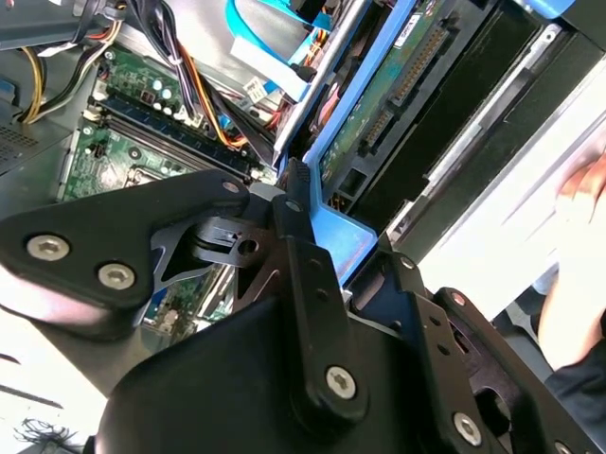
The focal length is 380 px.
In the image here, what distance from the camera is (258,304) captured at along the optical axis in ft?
0.265

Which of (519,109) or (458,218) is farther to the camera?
(458,218)

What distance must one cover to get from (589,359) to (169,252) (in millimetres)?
644

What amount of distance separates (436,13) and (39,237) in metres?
0.121

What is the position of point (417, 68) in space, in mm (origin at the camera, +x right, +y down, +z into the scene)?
(37, -51, 121)

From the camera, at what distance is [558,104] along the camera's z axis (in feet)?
0.569

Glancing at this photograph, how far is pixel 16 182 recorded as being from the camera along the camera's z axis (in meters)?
0.288

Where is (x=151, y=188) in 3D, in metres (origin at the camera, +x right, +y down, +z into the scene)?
(-0.037, -0.009, 0.092)

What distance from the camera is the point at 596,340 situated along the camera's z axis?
0.509 metres

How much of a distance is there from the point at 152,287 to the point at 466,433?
0.062 meters

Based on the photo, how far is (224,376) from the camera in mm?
62

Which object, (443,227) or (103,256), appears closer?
(103,256)

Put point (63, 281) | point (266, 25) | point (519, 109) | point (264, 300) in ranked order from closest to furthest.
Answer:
point (63, 281) → point (264, 300) → point (519, 109) → point (266, 25)

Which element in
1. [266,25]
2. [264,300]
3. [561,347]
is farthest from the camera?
[561,347]

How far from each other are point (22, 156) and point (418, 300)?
321 mm

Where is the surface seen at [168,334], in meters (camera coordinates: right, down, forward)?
(-0.148, 0.122, 0.414)

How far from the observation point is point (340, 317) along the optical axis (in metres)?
0.077

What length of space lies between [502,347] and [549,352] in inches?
22.31

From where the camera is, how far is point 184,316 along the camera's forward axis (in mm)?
428

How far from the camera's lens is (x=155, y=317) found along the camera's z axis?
0.417 m

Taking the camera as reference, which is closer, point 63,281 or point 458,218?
point 63,281

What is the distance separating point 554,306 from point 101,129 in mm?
567

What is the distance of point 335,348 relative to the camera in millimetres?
69
